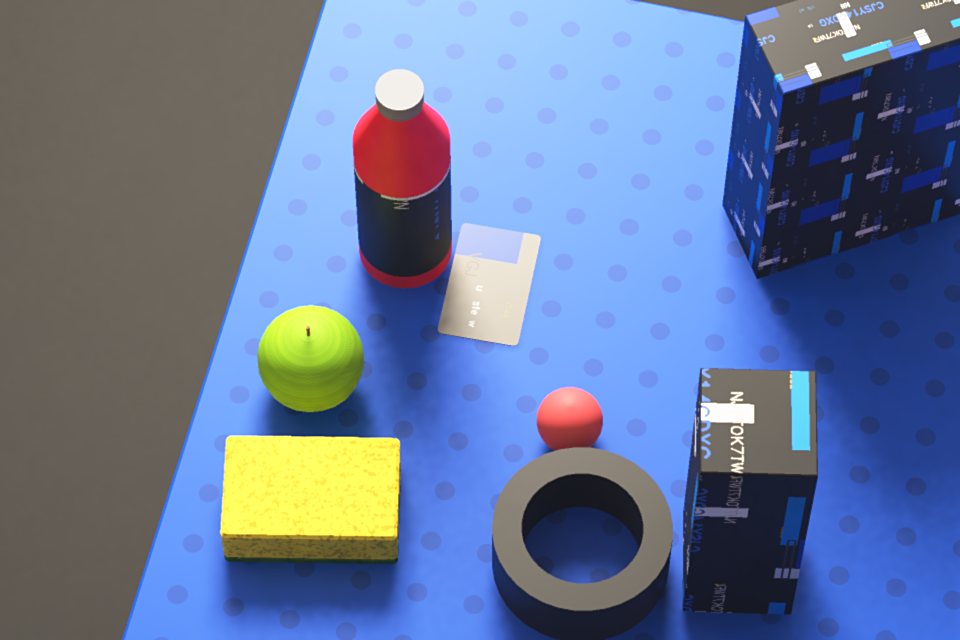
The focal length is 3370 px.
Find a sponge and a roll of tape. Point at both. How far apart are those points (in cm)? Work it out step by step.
Sponge: pixel (311, 500), depth ≈ 211.3 cm
Roll of tape: pixel (588, 489), depth ≈ 213.0 cm
Gap across the image ≈ 17.4 cm
Depth gap = 213.0 - 211.3 = 1.7 cm
Straight-line distance = √(gap across the image² + depth gap²) = √(17.4² + 1.7²) = 17.5 cm
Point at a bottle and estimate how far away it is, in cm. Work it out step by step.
Pixel: (403, 184)
Opposite edges: (355, 180), (450, 176)
Size in the image = √((450 - 355)² + (180 - 176)²) = 95 px
True size ≈ 6.0 cm
Distance = focal length · true size / size in the image = 3370 · 6.0 / 95 = 212.8 cm
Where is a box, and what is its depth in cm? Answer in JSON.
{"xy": [749, 489], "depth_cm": 196.4}
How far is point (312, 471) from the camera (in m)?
2.123
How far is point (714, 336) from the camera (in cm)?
221.4
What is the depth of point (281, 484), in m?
2.119
